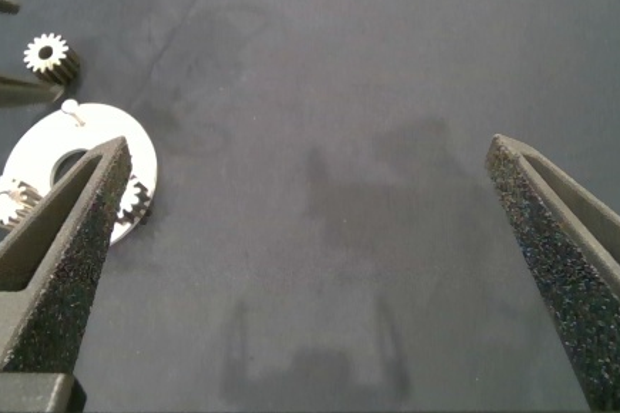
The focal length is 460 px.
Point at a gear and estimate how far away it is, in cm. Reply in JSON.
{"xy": [52, 59], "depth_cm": 42.8}
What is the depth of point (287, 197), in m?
0.386
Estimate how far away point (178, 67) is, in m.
0.439
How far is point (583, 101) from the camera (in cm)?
38.8
